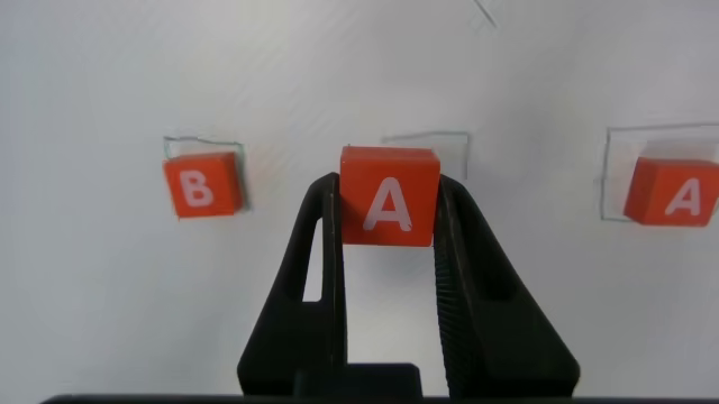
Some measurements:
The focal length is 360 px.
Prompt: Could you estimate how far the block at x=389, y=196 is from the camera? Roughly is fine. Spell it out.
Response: Eleven centimetres.

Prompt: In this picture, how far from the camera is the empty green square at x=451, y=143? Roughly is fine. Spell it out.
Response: Seventeen centimetres.

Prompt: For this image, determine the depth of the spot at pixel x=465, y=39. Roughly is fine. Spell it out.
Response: Sixteen centimetres.

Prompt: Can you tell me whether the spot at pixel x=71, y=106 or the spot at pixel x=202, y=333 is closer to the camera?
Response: The spot at pixel x=71, y=106.

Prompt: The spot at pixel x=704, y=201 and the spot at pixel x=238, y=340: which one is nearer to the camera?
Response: The spot at pixel x=704, y=201.

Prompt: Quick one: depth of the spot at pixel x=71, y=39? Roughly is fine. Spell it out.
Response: Seventeen centimetres.

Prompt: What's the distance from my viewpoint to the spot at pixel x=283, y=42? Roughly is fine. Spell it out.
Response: Sixteen centimetres.

